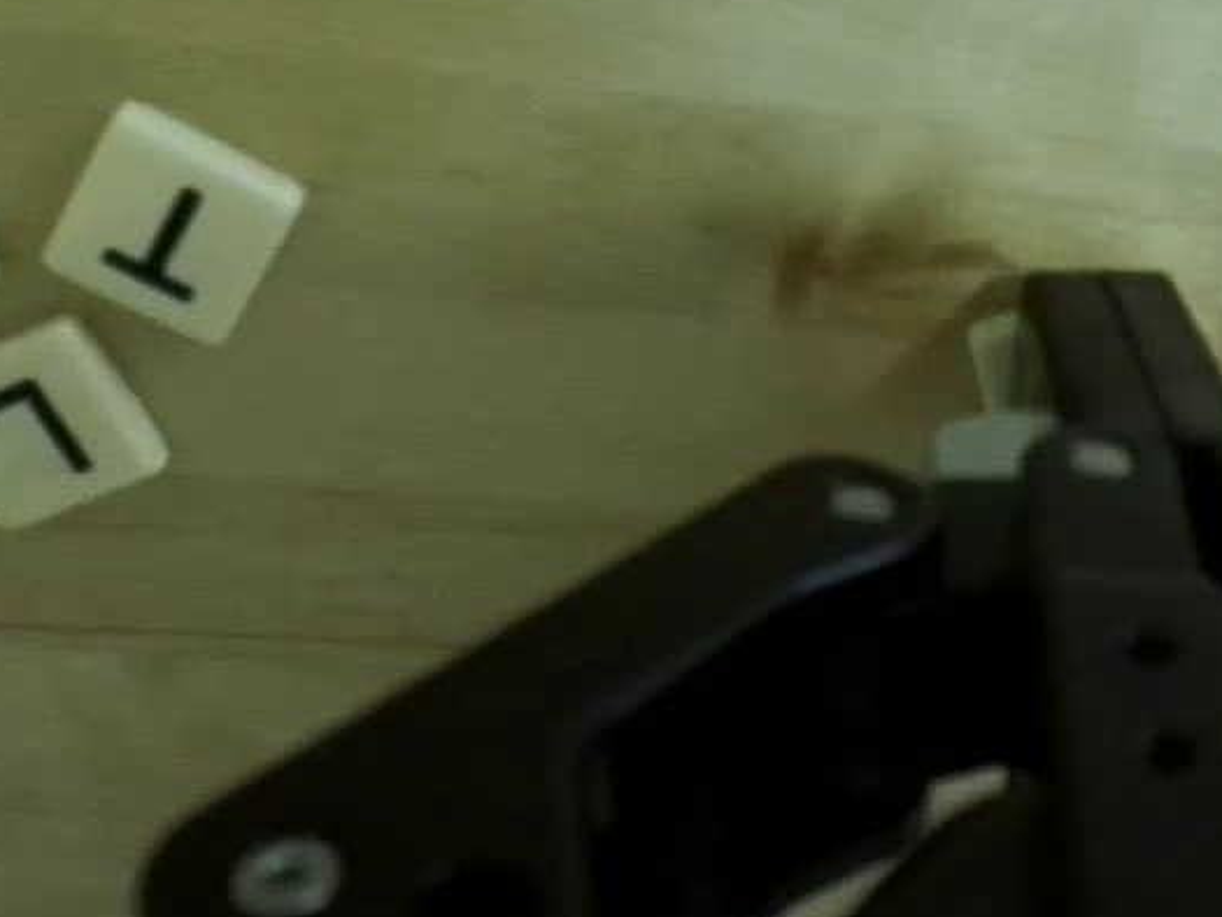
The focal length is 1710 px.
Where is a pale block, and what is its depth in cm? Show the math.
Position in the image: (38, 424)
Edges: (2, 343), (72, 506)
Size in the image = sqrt((72 - 2)**2 + (506 - 343)**2) = 177 px
Physical size ~ 1.8 cm
Distance from the camera = focal length * physical size / size in the image = 1710 * 1.8 / 177 = 17.4 cm
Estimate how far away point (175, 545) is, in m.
0.179
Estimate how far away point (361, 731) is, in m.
0.097
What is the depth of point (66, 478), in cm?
17.2
